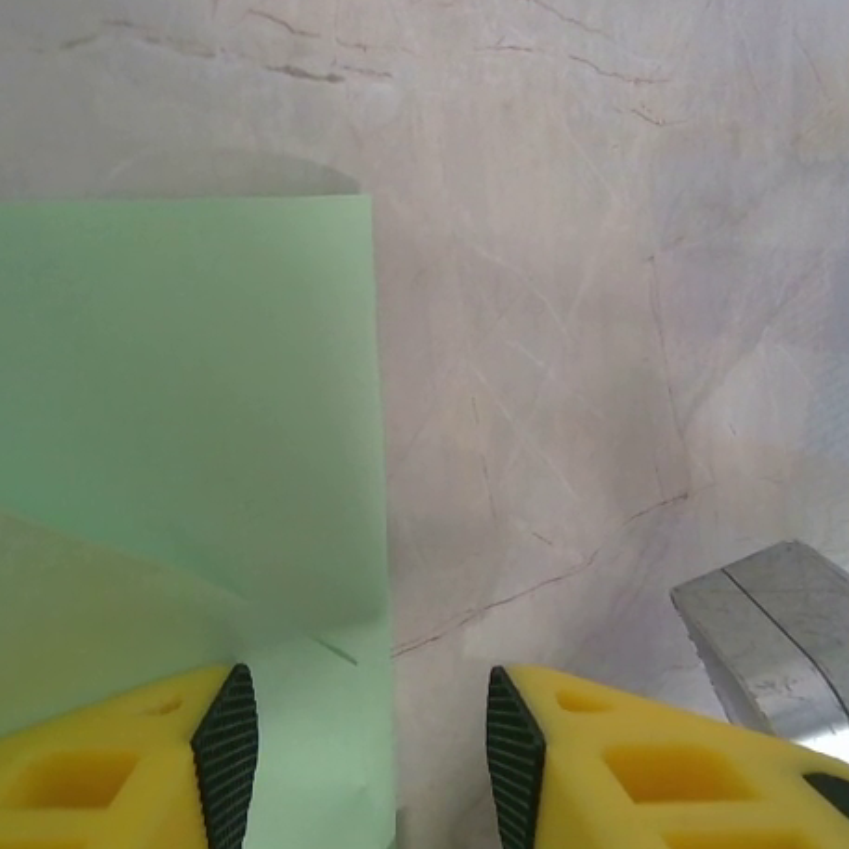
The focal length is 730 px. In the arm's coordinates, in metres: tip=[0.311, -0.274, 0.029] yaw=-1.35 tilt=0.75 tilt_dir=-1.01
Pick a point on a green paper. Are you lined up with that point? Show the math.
Green paper: at (80, 444)
Where the gripper would land if lowered vertically: (310, 667)
Error right in the image ~ -0.029 m
Error up in the image ~ 0.037 m
Image right, in the arm's axes = (cos(yaw), sin(yaw)) = (cos(-1.35), sin(-1.35)) = (0.219, -0.976)
Image up, in the arm's axes = (-sin(yaw), cos(yaw)) = (0.976, 0.219)
Move = error right * image right + error up * image up = -0.029 * (0.219, -0.976) + 0.037 * (0.976, 0.219) = (0.030, 0.036) m
Target = tip + move = (0.311, -0.274) + (0.030, 0.036) = (0.341, -0.238) m
Length of the move = sqrt(0.030**2 + 0.036**2) = 0.047 m
Lined up (within 0.02 m)? 0.047 >= 0.02, so no
